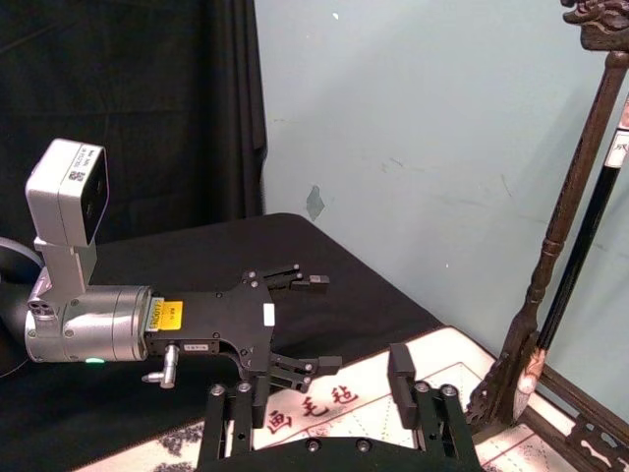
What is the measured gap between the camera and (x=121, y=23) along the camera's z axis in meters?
0.754

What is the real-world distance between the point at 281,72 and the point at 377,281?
18.47 inches

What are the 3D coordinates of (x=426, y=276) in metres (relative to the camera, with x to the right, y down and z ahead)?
(0.157, 0.056, 0.535)

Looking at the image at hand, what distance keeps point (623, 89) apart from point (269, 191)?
0.758 m

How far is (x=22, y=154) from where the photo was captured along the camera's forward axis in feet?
2.498

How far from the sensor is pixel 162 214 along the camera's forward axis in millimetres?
940

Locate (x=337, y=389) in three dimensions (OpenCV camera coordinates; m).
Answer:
(0.027, 0.161, 0.403)

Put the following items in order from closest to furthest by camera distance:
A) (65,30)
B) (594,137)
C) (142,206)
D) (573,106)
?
(594,137) → (573,106) → (65,30) → (142,206)

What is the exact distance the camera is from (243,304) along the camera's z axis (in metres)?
0.308

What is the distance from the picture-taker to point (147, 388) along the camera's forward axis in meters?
0.398

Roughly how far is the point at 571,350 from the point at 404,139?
1.019 feet

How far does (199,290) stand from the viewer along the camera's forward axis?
1.857ft

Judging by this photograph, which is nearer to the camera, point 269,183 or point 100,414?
point 100,414

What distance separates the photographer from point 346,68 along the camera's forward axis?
0.596 m

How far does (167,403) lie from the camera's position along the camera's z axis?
38.2 centimetres

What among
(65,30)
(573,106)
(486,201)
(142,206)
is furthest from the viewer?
(142,206)

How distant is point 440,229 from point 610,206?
194 mm

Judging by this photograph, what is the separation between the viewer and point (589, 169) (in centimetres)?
23.2

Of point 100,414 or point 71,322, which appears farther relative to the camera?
point 100,414

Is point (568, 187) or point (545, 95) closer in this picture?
point (568, 187)

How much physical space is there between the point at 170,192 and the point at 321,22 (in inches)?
20.75

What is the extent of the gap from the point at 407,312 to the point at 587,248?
1.019 ft

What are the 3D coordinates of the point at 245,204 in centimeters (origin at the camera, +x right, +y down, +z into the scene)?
(-16.7, -8.0, 96.7)
